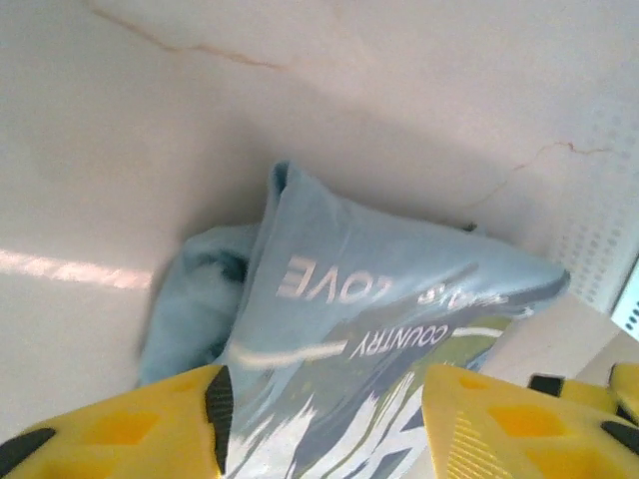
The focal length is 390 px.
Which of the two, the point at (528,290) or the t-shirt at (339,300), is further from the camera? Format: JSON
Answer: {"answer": "point at (528,290)"}
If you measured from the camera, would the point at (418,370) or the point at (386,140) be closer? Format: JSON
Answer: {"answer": "point at (386,140)"}
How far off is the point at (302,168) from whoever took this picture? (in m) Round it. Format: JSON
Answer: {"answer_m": 0.15}
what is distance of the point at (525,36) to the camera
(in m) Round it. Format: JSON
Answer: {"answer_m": 0.16}
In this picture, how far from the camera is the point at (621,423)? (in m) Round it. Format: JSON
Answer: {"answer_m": 0.06}
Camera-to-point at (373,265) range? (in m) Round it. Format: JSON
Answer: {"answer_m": 0.14}
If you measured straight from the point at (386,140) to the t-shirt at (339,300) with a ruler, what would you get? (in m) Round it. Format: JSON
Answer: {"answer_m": 0.07}
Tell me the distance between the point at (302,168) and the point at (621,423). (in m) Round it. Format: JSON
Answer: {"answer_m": 0.12}
